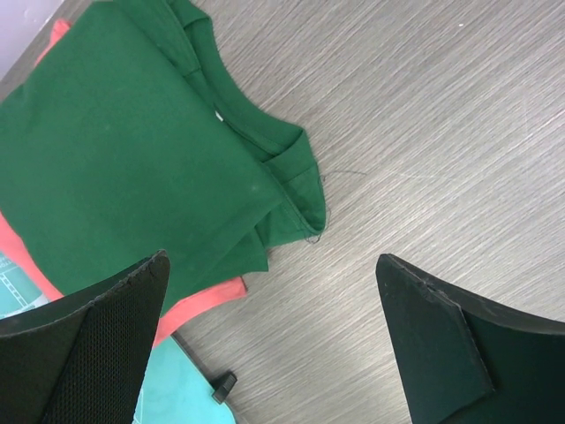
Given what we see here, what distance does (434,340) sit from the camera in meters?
0.10

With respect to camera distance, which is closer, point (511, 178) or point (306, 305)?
point (511, 178)

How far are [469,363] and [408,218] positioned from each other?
0.24 m

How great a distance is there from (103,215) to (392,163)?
246 millimetres

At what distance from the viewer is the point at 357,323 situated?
33.7 centimetres

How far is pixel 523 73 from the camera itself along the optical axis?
10.69 inches

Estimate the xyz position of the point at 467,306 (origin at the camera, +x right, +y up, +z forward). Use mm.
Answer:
(46, -23, 86)

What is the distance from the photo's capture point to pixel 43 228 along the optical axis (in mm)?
282

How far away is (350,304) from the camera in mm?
335

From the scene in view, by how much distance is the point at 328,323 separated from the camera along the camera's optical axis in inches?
13.50

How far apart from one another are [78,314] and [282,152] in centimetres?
24.6

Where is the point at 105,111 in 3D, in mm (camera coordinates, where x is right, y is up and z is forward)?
(-144, 83, 278)

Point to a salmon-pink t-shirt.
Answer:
[203,296]

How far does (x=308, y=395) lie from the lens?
1.189 ft

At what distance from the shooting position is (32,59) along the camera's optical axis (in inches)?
13.81

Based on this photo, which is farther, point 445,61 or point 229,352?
point 229,352

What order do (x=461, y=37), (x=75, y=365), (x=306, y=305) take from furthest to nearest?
(x=306, y=305) > (x=461, y=37) > (x=75, y=365)

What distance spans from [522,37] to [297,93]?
0.594 feet

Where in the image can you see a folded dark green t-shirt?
(132, 149)

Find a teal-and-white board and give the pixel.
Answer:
[177, 389]
